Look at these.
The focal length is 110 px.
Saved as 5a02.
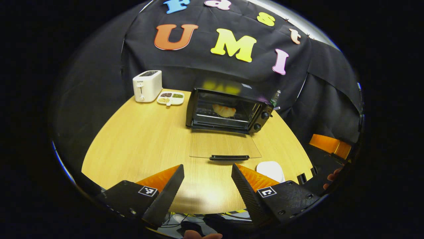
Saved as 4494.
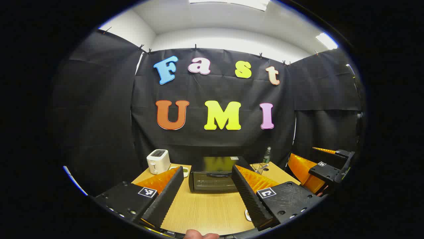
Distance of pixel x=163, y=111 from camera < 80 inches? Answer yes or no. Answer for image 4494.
Yes.
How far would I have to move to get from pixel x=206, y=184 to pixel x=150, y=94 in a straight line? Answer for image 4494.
Somewhere around 35.8 inches.
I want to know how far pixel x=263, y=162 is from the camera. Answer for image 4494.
27.9 inches from the camera.
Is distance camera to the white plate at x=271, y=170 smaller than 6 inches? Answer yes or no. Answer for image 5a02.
No.
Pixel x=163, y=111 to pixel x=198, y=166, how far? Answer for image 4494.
It's about 24.9 inches.
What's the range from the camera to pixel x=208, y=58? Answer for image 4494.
I'd estimate 35.6 inches.
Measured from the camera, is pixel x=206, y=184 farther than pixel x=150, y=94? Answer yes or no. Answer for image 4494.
No.
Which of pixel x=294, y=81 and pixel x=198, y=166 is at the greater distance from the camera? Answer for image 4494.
Pixel x=294, y=81 lies farther out.
